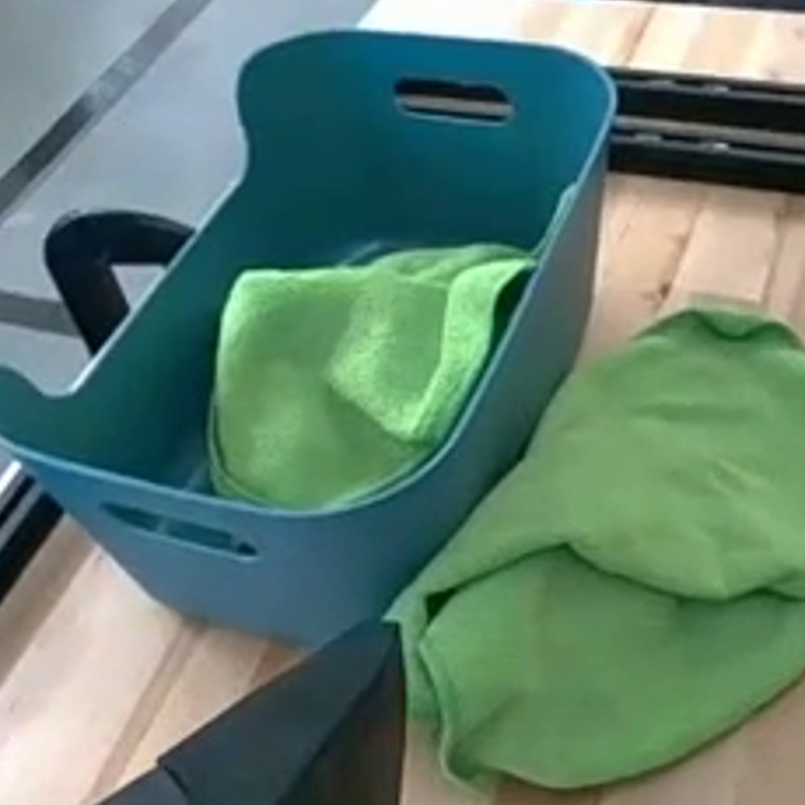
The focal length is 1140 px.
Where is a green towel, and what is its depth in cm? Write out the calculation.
Location: (638, 593)
Edges: (536, 437), (746, 717)
Size in the image = √((746 - 536)² + (717 - 437)²) = 350 px
Actual size ≈ 13.3 cm
Depth = focal length · actual size / size in the image = 1140 · 13.3 / 350 = 43.3 cm
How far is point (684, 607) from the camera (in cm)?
43.3
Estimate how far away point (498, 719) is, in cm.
38.9
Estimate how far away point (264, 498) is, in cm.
48.1
